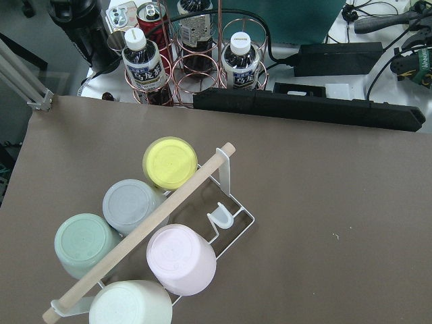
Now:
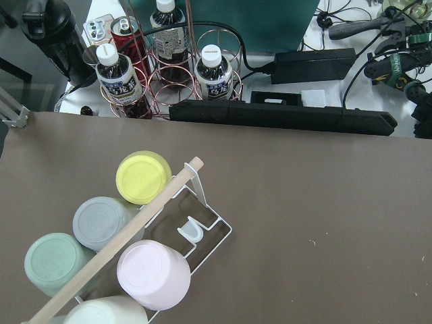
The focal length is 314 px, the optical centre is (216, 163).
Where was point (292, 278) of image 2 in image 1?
[314, 271]
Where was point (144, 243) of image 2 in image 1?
[174, 227]
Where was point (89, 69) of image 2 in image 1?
[112, 55]
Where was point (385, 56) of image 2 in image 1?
[413, 51]
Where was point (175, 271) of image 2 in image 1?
[204, 256]
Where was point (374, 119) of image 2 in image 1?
[403, 113]
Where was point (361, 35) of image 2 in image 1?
[387, 30]
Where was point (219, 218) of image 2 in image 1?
[242, 208]
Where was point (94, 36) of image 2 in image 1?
[116, 22]
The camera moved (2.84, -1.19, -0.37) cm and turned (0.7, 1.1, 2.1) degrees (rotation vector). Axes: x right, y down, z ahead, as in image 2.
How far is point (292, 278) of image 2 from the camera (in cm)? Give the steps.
Match in image 1: (314, 271)
Lens distortion: small
Without the rotation = (314, 271) rotated by (-0.7, -1.1, -2.1) degrees = (312, 271)
Disparity in x = 312 - 292 = 20 px
Pixels from centre = 312 - 216 = 96 px
Depth = (focal length · move right - pixels from centre · move ahead) / disparity = (314 · 2.84 - 96 · (-0.37)) / 20 = (891.76 - (-35.52)) / 20 = 927.28 / 20 = 46.4 cm
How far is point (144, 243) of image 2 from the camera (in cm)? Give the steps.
Match in image 1: (174, 227)
Lens distortion: small
Without the rotation = (174, 227) rotated by (-0.7, -1.1, -2.1) degrees = (170, 233)
Disparity in x = 170 - 144 = 26 px
Pixels from centre = 170 - 216 = -46 px
Depth = (focal length · move right - pixels from centre · move ahead) / disparity = (314 · 2.84 - (-46) · (-0.37)) / 26 = (891.76 - 17.02) / 26 = 874.74 / 26 = 33.6 cm
